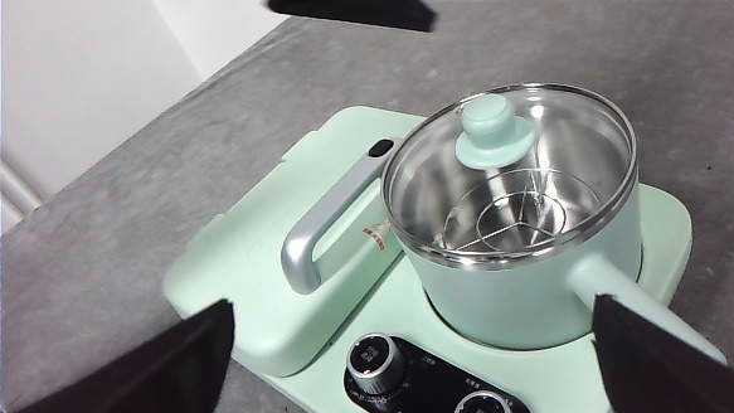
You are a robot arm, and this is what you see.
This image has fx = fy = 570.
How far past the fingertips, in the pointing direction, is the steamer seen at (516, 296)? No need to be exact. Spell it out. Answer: One hundred sixty-five millimetres.
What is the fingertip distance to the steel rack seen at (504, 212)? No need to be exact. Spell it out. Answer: Two hundred fifty-seven millimetres.
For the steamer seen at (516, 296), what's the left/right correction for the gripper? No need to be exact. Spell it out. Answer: Fifty-seven millimetres to the right.
